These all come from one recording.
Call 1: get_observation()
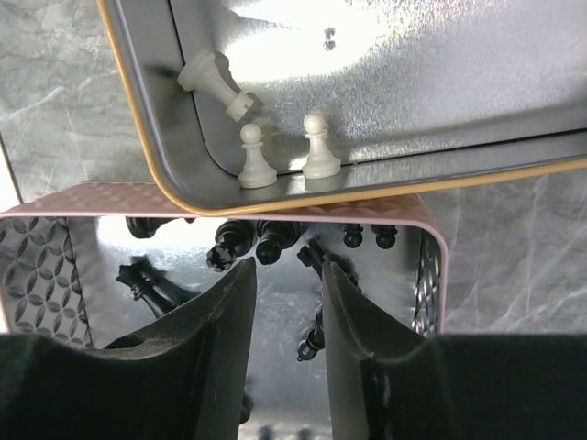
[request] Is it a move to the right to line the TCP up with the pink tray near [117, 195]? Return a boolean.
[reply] False
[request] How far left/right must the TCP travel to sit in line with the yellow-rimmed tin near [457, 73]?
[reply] Right 2.6 inches.
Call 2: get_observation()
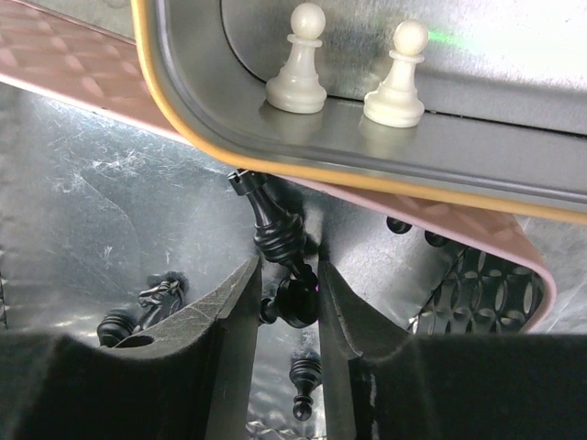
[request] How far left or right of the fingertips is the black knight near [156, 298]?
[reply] Left 2.1 inches.
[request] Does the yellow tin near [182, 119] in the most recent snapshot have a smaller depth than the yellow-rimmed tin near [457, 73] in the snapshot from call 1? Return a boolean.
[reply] True
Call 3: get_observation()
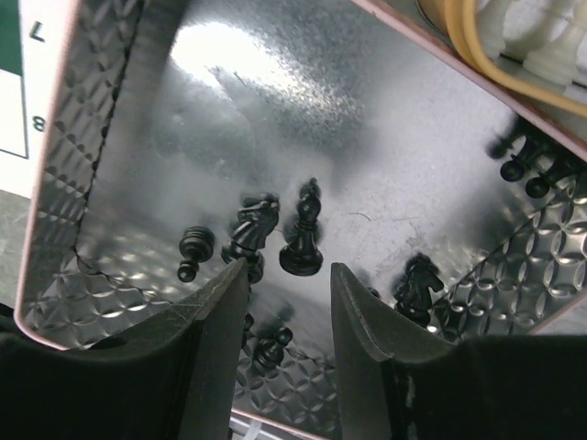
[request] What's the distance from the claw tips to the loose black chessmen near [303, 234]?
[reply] Approximately 1.0 inches.
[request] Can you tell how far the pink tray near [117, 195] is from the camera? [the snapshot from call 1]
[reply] Approximately 6.3 inches.
